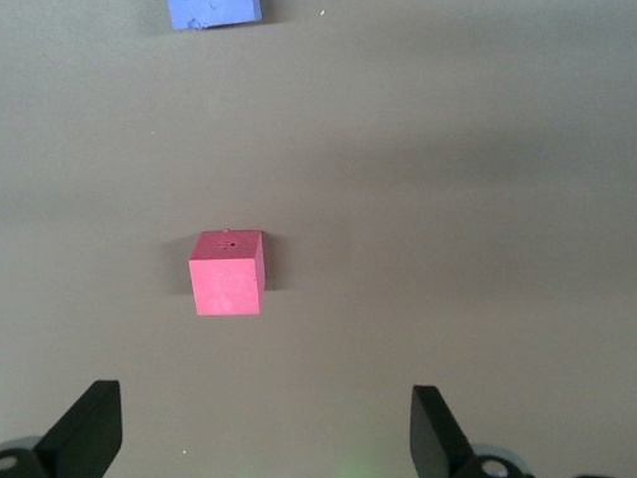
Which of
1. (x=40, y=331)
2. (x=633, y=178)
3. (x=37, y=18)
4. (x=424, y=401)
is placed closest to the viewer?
(x=424, y=401)

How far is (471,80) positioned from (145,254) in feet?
1.152

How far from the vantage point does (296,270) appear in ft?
1.661

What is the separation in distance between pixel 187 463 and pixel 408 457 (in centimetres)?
27.9

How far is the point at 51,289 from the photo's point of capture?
0.511 m

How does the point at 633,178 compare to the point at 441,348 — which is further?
the point at 441,348

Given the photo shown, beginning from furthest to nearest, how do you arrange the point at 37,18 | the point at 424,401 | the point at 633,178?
the point at 633,178 > the point at 37,18 > the point at 424,401

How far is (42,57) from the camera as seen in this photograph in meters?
0.411

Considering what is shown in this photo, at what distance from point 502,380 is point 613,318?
134mm

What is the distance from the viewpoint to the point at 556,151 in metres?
0.458

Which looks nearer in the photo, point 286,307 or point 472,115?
point 472,115

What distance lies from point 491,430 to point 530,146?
0.349m

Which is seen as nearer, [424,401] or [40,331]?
[424,401]

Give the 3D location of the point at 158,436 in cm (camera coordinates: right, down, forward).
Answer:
(-19.8, 24.4, 60.4)

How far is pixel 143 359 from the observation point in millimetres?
552

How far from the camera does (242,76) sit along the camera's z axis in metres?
0.422

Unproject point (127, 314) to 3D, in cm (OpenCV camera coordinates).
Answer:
(-20.7, 8.2, 52.6)

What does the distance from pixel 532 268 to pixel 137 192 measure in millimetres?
400

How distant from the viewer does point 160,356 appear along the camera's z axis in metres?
0.552

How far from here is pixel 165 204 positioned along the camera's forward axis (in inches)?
18.58

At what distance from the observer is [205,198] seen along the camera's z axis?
0.471 metres

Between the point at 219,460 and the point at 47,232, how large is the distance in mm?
353

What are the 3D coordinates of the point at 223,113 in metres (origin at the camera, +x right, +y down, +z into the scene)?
(-0.086, -0.112, 0.436)
